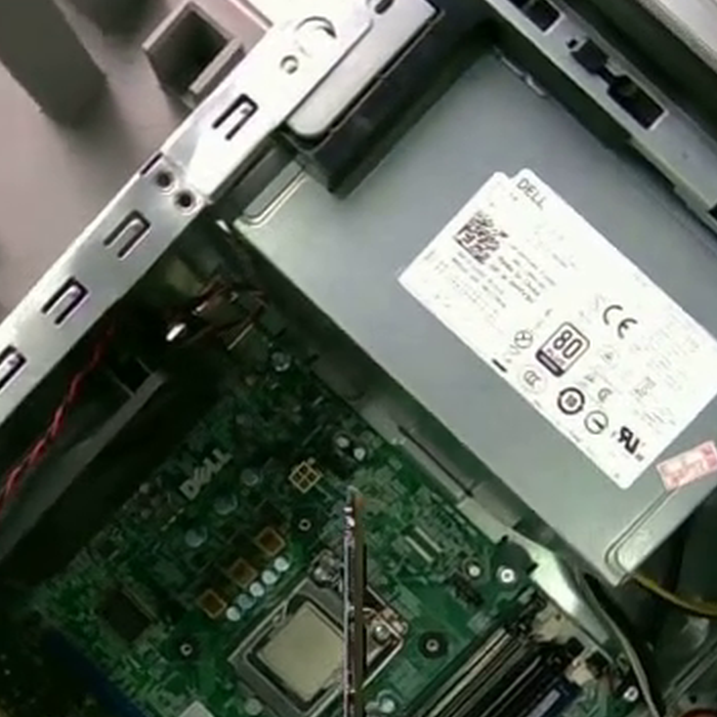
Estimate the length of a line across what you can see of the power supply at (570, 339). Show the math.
Physical size ≈ 11.5 cm
Endpoints: (386, 160), (716, 482)
Apparent size = √((716 - 386)² + (482 - 160)²) = 461 px
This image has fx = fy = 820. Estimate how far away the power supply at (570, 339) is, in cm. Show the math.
Depth = focal length · physical size / apparent size = 820 · 11.5 / 461 = 20.5 cm
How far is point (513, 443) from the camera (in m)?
0.203
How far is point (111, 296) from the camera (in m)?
0.195
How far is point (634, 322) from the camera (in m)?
0.201
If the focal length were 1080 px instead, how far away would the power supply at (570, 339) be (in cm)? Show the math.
Depth = focal length · physical size / apparent size = 1080 · 11.5 / 461 = 26.9 cm
